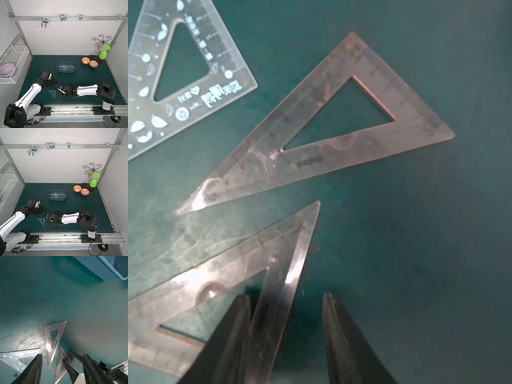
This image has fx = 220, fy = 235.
the bench near column 466, row 233 camera distance: 13.0 cm
the spot at pixel column 258, row 309 camera distance: 10.0 cm
the bluish triangle near column 140, row 109 camera distance: 9.3 cm
the smoky triangle near column 200, row 293 camera distance: 9.4 cm
